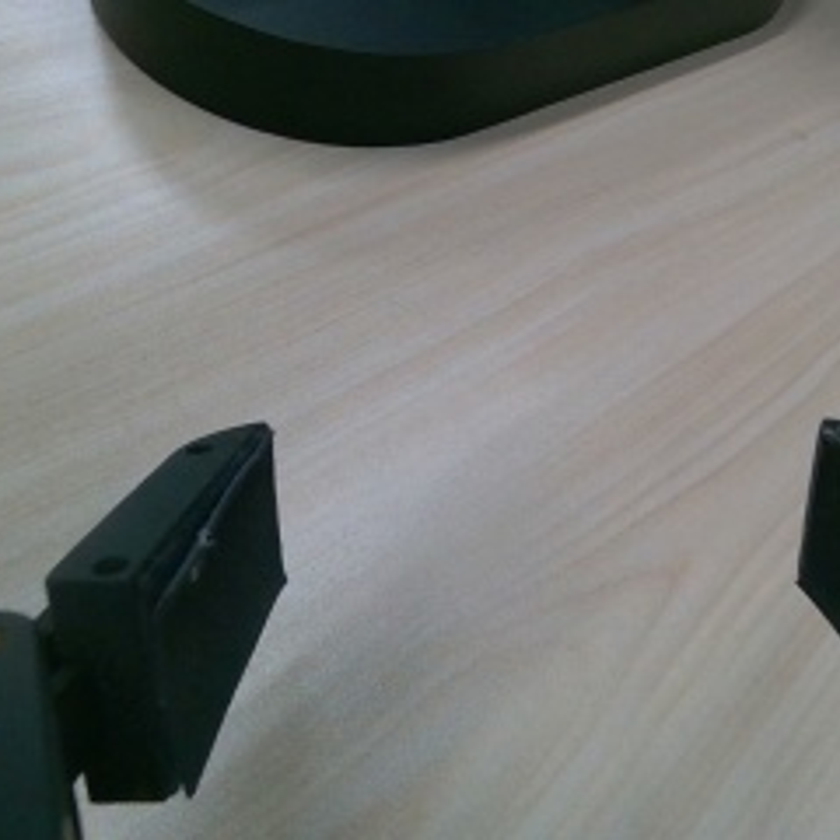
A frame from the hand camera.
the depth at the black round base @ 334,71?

about 19.3 centimetres

